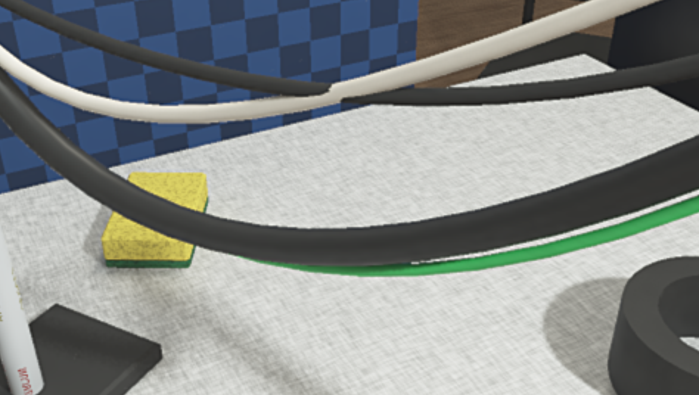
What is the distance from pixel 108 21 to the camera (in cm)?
98.8

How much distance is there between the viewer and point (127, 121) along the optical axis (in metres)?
1.056

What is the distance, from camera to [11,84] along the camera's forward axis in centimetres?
35.4

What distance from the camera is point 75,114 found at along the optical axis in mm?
1020

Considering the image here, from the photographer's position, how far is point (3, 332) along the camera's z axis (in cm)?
43.6

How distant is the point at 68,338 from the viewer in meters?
0.501

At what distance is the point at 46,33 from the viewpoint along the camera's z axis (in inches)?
37.81

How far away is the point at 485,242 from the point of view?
26.8cm

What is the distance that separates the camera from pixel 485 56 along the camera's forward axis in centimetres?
24.3
